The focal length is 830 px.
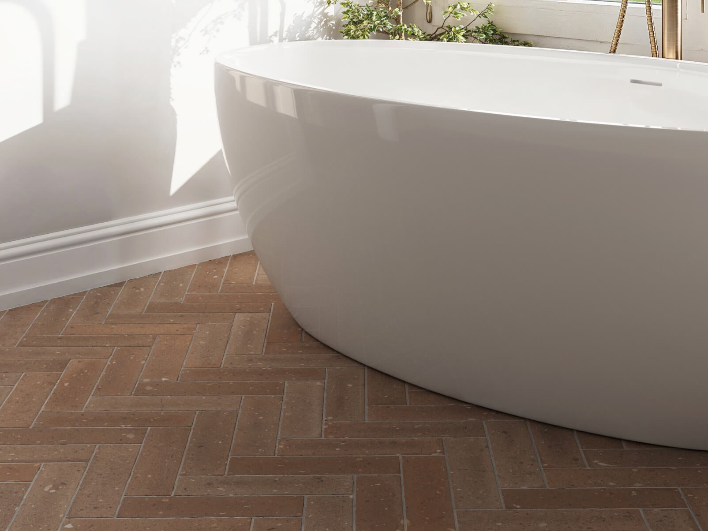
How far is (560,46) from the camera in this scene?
281cm

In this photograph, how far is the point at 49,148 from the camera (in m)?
2.35

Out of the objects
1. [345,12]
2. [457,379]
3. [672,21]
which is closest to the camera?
[457,379]

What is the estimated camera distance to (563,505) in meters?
1.46

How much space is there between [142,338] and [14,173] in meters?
0.61

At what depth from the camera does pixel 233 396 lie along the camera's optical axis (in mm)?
1859

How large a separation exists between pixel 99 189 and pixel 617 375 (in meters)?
1.63

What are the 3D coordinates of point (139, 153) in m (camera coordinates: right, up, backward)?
(-0.65, 0.34, -2.54)

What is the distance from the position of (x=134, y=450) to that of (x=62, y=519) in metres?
0.23

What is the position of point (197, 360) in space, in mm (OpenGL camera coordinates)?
(-381, -233, -2027)

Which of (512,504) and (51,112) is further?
(51,112)

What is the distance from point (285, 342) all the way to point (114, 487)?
67cm

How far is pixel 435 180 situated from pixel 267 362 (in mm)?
721

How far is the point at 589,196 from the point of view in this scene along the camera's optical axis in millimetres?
1369

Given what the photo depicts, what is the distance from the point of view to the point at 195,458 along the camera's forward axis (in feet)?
5.31

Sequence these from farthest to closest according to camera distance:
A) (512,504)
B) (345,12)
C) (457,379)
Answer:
(345,12) → (457,379) → (512,504)

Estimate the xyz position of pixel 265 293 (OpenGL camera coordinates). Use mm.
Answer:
(-258, -81, -2424)

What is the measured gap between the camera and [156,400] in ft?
6.05

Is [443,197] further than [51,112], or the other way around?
[51,112]

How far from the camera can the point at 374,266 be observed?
1729 mm

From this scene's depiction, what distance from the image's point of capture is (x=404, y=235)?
5.34ft

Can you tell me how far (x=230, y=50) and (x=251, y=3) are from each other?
1.55 ft

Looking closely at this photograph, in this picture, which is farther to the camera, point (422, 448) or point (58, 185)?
point (58, 185)
